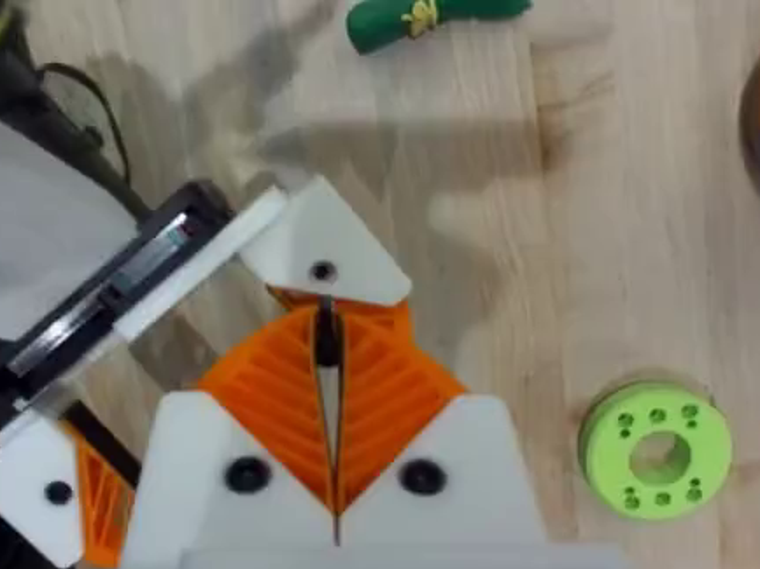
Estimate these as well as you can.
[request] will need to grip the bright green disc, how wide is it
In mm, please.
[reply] Probably around 91 millimeters.
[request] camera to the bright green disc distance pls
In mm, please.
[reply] Close to 402 millimeters.
